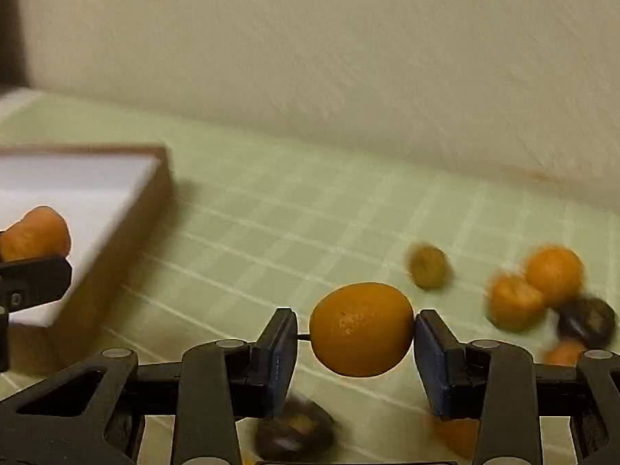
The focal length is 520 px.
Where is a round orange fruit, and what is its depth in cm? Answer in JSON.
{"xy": [361, 329], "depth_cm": 13.0}
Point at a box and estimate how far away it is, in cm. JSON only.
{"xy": [14, 184], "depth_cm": 41.2}
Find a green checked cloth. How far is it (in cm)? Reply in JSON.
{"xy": [289, 205], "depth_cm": 40.5}
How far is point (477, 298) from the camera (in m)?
0.316
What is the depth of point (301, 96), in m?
0.513
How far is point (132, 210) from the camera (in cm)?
32.6
